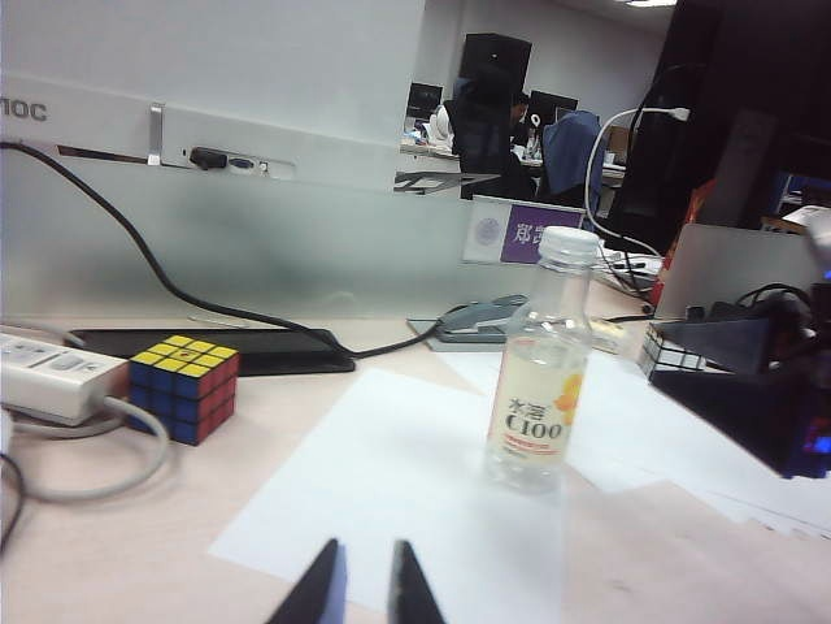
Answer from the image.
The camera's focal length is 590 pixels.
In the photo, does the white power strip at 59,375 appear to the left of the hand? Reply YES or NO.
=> YES
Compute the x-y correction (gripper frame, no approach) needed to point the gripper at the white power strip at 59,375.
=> Shift 25.4 cm left and 16.3 cm down.
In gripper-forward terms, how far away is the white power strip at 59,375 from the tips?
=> I'd say 28.0 cm.
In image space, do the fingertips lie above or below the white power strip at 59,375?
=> In the 2D image, the fingertips are below the white power strip at 59,375.
